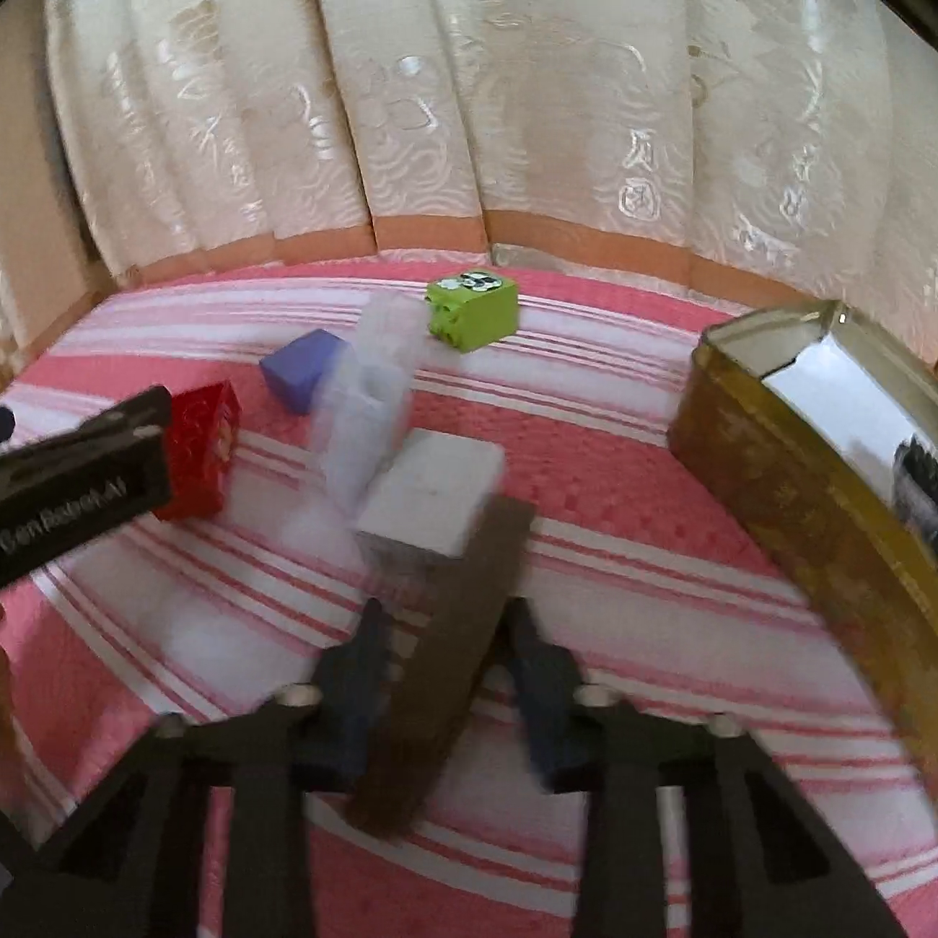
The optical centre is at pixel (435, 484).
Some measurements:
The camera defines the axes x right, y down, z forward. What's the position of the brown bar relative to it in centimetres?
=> (0.2, 3.9, 10.7)
